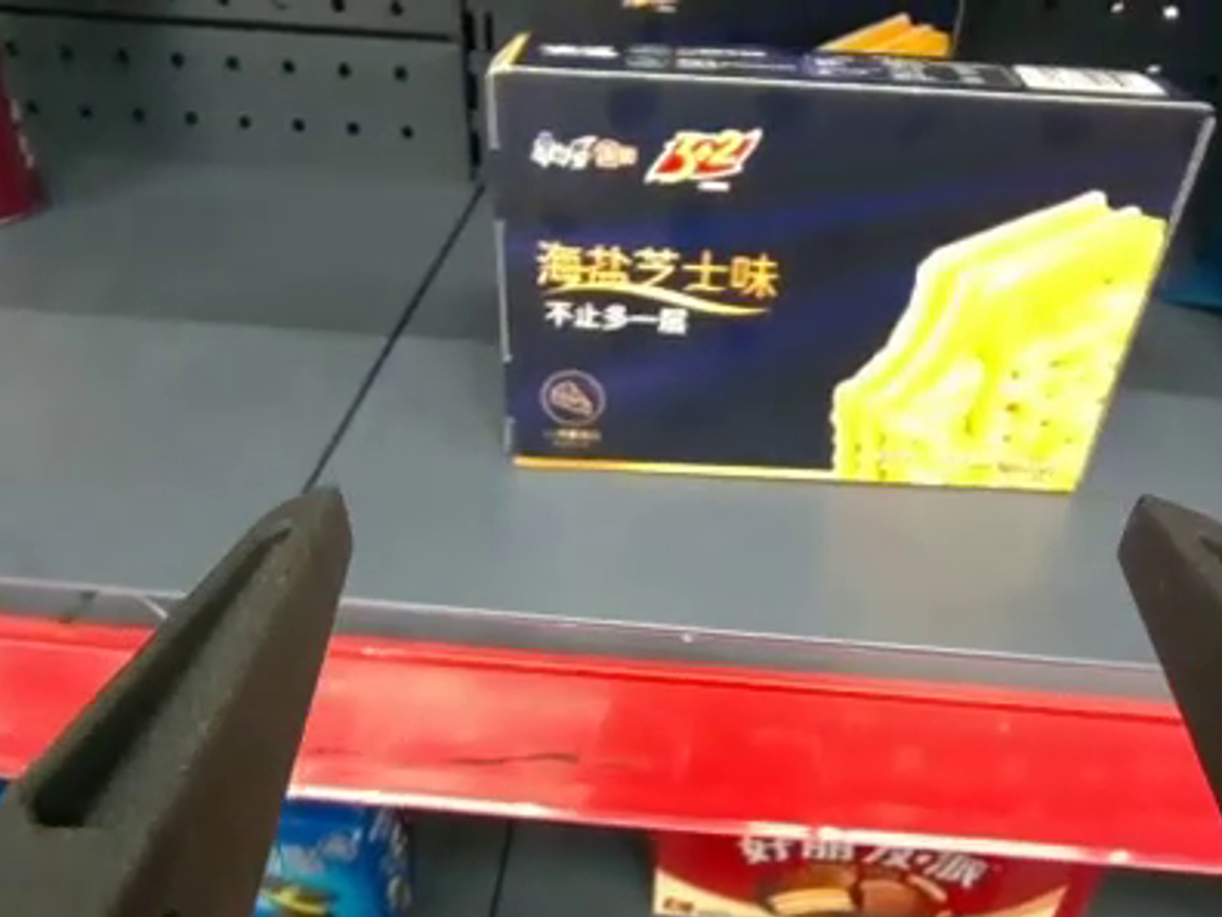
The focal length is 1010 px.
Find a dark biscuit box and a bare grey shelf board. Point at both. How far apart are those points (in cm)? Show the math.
Dark biscuit box: at (831, 242), depth: about 26.5 cm
Bare grey shelf board: at (803, 560), depth: about 27.7 cm
Difference across the image: about 8.4 cm
Depth difference = 27.7 - 26.5 = 1.2 cm
Total distance = sqrt(difference across the image^2 + depth difference^2) = sqrt(8.4^2 + 1.2^2) = 8.5 cm
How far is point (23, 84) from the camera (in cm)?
46.5
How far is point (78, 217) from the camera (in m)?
0.419
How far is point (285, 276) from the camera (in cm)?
39.0
